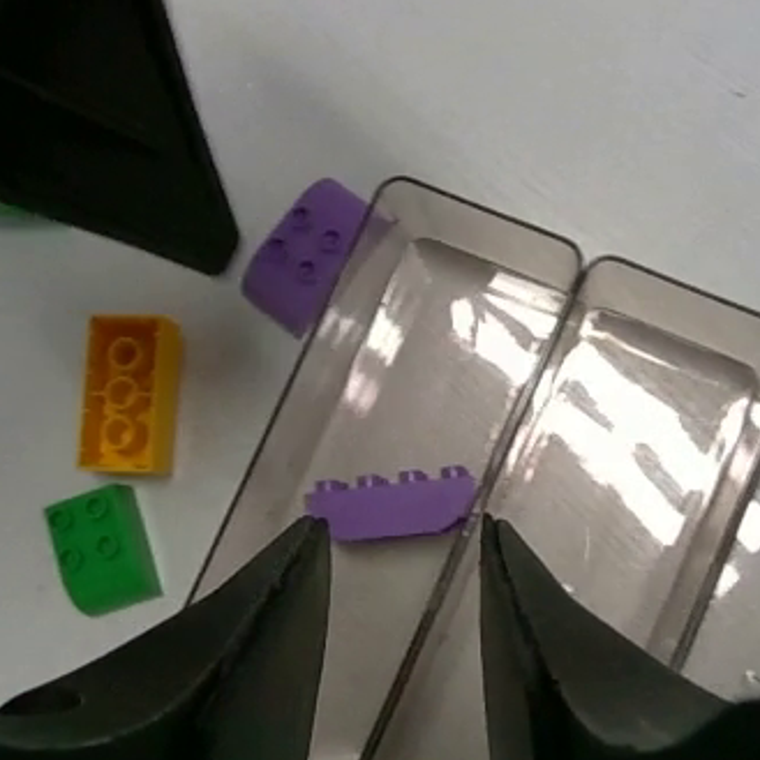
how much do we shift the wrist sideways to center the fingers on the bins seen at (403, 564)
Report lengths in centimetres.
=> 1.0 cm to the left
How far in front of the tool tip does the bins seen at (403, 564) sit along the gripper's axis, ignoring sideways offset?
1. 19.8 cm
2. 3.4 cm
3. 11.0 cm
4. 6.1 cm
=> 3.
